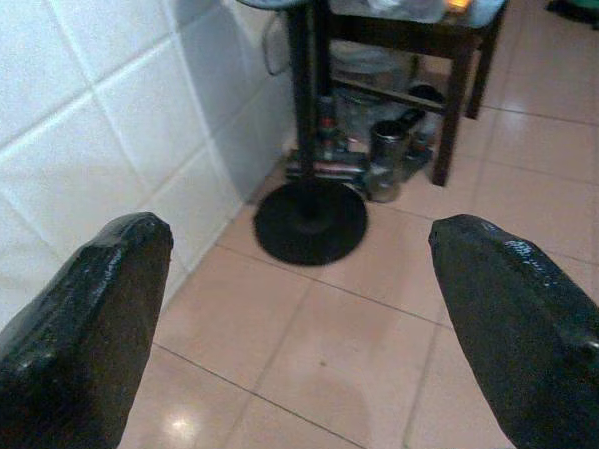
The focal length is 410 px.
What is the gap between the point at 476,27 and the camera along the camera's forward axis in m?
0.770

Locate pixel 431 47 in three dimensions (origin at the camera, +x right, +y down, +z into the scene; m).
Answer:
(0.272, -0.365, 0.831)

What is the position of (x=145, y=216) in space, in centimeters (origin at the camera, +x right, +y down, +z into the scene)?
(-3.5, -0.2, 9.1)

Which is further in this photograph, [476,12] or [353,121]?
[353,121]

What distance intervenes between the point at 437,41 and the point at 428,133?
33.2 centimetres

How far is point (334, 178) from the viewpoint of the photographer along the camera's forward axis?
1.091 metres

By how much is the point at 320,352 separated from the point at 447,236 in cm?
76.8

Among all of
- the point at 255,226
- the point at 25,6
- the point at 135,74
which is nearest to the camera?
the point at 25,6

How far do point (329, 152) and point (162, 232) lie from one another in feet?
3.420

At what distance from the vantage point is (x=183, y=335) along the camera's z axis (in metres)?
0.867

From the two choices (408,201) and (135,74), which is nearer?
(135,74)

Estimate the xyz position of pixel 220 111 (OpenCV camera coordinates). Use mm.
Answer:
(-171, -244, 870)

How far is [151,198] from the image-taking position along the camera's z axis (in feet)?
2.513

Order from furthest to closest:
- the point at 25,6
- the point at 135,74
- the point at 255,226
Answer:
the point at 255,226
the point at 135,74
the point at 25,6

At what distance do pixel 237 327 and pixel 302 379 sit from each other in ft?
0.583

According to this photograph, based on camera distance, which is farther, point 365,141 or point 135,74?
point 365,141

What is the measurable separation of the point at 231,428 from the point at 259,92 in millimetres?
733

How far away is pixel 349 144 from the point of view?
1176 millimetres

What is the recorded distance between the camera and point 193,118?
803 mm

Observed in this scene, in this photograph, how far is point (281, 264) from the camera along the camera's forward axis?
0.954 m

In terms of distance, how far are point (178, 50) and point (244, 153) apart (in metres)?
0.327

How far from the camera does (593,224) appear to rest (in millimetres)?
934

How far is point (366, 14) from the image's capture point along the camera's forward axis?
0.831 m
